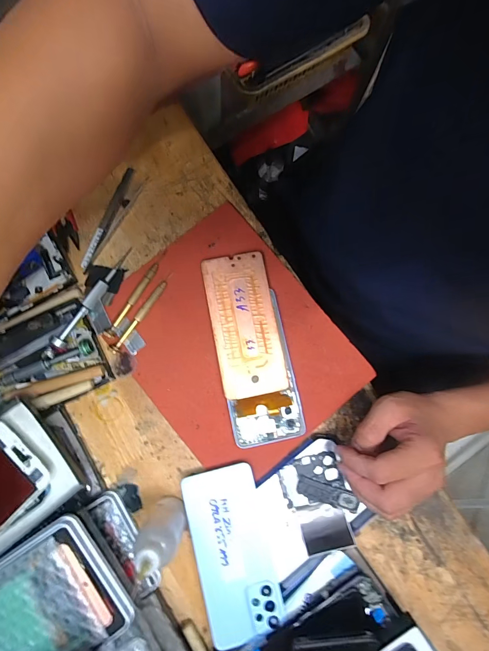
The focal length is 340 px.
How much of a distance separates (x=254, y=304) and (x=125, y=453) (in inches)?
8.14

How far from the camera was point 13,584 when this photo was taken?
0.25 metres

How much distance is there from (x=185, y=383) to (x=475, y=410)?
0.30 metres

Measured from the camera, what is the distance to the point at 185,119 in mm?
400

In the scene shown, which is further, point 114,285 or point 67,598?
point 114,285

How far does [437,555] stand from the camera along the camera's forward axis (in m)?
0.34

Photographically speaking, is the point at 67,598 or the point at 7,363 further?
the point at 7,363

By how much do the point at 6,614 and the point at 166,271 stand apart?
1.031 ft

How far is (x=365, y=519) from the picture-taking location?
34.3 cm

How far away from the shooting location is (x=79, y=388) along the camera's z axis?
0.35 metres

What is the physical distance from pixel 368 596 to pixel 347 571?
0.03 metres

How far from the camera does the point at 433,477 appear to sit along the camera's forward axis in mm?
280

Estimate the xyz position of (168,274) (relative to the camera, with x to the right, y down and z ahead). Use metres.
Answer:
(-0.084, -0.056, 0.371)

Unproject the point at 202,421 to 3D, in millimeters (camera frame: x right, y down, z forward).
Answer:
(-44, 101, 355)

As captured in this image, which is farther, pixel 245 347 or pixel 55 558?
pixel 245 347

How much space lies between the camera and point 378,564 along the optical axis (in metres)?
0.34

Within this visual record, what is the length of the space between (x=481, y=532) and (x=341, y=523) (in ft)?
3.07

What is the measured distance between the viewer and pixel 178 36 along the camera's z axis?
0.673 ft

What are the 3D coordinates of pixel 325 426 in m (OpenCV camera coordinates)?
(0.087, 0.108, 0.361)

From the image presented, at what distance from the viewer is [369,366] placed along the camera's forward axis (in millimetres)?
365

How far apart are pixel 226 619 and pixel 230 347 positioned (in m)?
0.26
